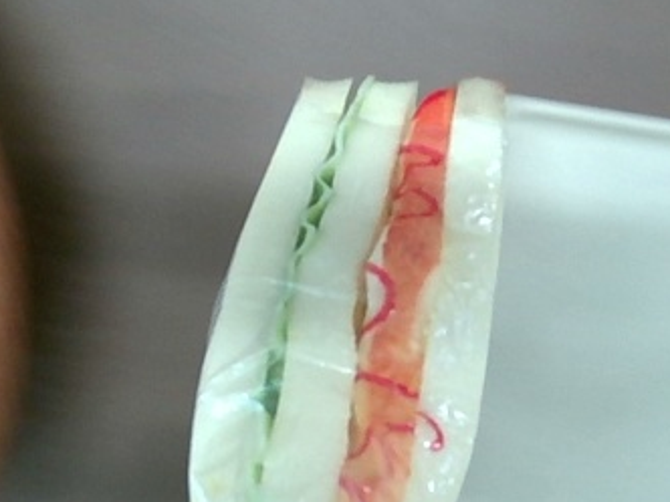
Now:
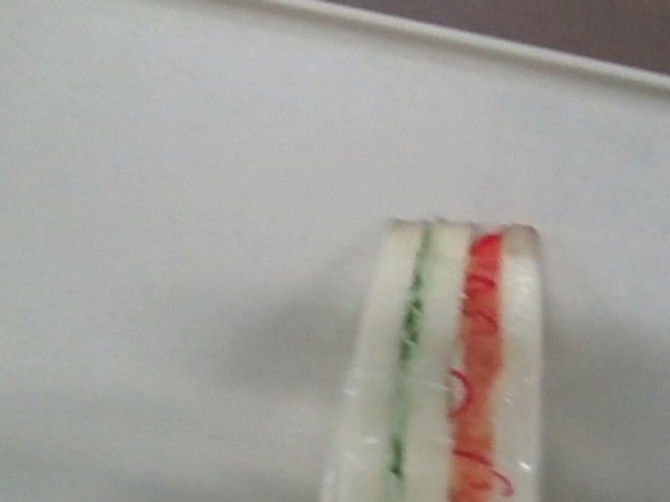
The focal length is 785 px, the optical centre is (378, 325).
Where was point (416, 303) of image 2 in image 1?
moved
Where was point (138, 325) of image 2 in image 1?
[607, 441]
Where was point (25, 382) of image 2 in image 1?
[495, 497]
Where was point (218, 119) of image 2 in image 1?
out of view
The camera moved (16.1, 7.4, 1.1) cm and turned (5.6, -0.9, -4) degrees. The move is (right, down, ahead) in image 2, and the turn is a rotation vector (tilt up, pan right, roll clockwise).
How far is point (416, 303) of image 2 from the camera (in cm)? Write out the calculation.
In image 1: it moved, so can't triangulate
Depth ≈ 21.6 cm
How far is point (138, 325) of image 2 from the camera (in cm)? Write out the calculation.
In image 1: (607, 441)
Lens distortion: small
With the camera's turn undone = (607, 441) rotated by (-5.6, 0.9, 4) degrees = (614, 538)
Shift in x = 614 - 138 = 476 px
Pixels from centre = 614 - 378 = 236 px
Depth = (focal length * move right - pixels from centre * move ahead) / shift = (785 * 16.1 - 236 * 1.1) / 476 = (12638.5 - 259.6) / 476 = 12378.9 / 476 = 26.0 cm
